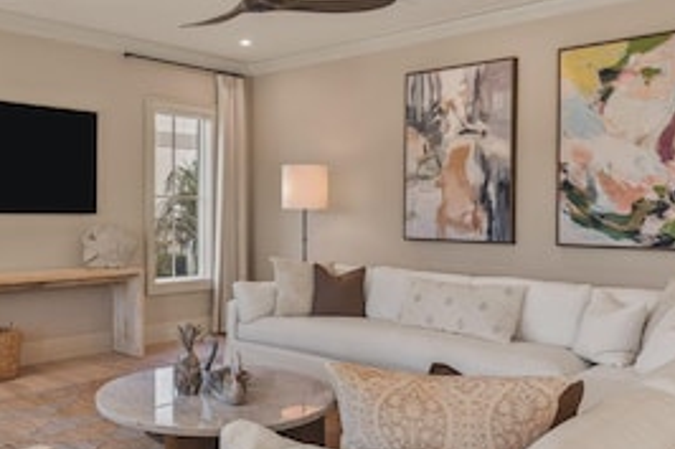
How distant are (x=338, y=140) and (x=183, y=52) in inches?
64.4

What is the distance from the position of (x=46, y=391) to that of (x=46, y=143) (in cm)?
200

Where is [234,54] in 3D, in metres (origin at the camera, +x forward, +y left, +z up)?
(6.64, 1.00, 1.61)

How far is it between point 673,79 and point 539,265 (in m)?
1.46

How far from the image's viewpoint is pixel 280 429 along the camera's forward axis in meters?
3.01

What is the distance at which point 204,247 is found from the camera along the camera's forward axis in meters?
6.71

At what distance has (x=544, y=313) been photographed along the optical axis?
4433 millimetres

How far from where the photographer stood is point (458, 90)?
5.63 metres

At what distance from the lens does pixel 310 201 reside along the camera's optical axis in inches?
238

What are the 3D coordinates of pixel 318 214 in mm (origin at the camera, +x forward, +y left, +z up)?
(6599, 212, 96)

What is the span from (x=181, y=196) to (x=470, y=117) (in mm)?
2694

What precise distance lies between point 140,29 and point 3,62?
3.70ft

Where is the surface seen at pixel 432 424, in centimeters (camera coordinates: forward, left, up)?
(155, -19, -42)

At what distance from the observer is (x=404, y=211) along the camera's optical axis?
5.95 metres

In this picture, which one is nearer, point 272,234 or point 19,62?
point 19,62

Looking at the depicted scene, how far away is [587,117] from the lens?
5.01 metres

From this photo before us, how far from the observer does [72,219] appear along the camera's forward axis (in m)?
5.63

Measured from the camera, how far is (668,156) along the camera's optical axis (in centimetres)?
471

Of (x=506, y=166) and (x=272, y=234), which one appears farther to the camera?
(x=272, y=234)

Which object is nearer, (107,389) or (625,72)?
(107,389)

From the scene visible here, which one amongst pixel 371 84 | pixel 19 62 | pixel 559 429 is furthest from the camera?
pixel 371 84

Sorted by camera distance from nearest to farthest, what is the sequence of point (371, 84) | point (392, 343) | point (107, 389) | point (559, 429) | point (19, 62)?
point (559, 429)
point (107, 389)
point (392, 343)
point (19, 62)
point (371, 84)

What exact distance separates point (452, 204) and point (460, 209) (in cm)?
8
